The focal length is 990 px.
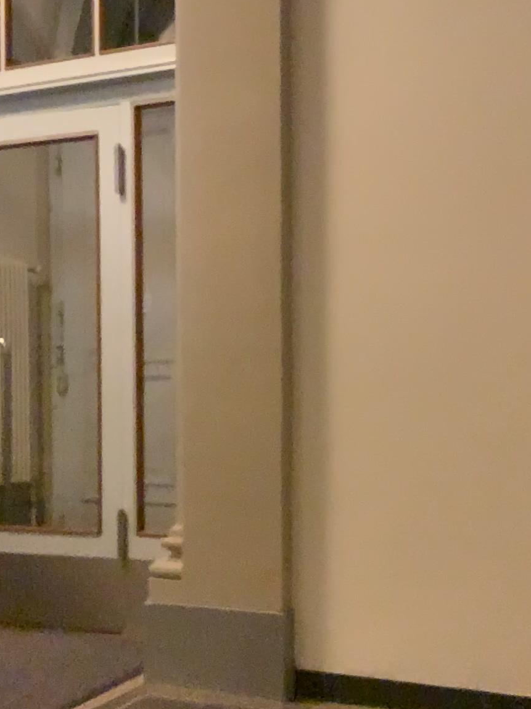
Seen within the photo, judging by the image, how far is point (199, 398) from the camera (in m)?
3.37

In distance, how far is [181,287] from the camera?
134 inches

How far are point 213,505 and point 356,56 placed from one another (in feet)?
5.03

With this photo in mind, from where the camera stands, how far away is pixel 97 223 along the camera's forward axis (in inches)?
164

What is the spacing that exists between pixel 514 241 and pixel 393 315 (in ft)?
1.43

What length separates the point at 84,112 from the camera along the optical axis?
4272 mm

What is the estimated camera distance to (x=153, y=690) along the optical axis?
3228mm

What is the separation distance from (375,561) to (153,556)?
1.25m

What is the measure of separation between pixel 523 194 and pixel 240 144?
94cm

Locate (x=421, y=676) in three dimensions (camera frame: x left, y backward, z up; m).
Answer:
(-0.49, -3.03, -1.00)

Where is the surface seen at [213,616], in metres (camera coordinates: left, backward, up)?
(0.17, -3.29, -0.87)

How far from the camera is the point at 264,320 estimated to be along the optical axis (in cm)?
325

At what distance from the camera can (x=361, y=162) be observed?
3207 mm

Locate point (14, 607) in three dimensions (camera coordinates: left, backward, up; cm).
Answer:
(108, -428, -109)

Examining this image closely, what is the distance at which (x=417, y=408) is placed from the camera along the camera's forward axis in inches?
122

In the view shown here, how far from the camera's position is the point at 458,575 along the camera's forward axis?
9.88 ft
